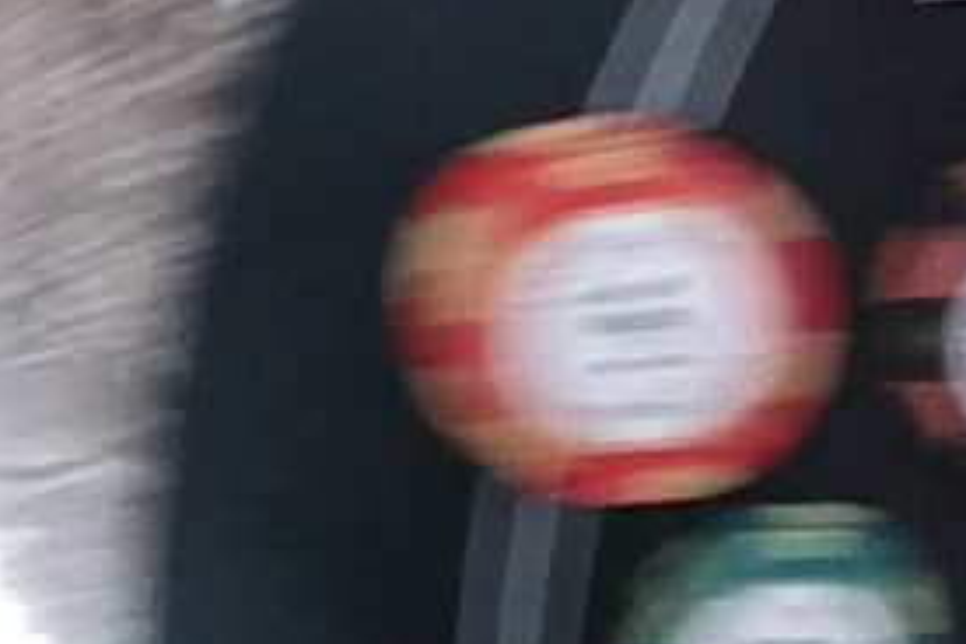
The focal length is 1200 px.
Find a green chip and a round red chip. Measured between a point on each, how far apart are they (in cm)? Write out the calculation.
Green chip: at (782, 642), depth ≈ 13.8 cm
Round red chip: at (617, 302), depth ≈ 12.6 cm
Gap across the image ≈ 4.7 cm
Depth gap = 13.8 - 12.6 = 1.2 cm
Distance = sqrt(gap across the image^2 + depth gap^2) = sqrt(4.7^2 + 1.2^2) = 4.9 cm
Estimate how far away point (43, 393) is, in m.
0.14
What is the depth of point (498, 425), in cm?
12.8
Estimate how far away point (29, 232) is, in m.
0.14
